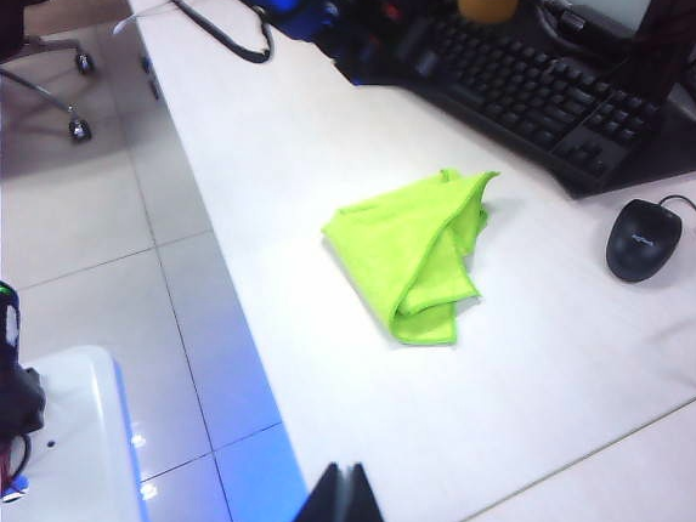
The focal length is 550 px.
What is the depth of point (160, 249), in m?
1.523
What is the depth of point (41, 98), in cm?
193.7
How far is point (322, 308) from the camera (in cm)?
52.1
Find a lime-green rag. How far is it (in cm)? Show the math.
Pixel: (403, 242)
Edges: (326, 237), (462, 259)
Span in the image = sqrt((462 - 326)**2 + (259 - 237)**2) = 138 px
Physical span ~ 13.6 cm
Distance from the camera = focal length * physical span / span in the image = 550 * 13.6 / 138 = 54.2 cm
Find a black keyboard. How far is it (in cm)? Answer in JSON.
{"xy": [578, 124], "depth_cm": 62.8}
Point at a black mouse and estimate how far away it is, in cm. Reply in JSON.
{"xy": [646, 232], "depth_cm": 54.9}
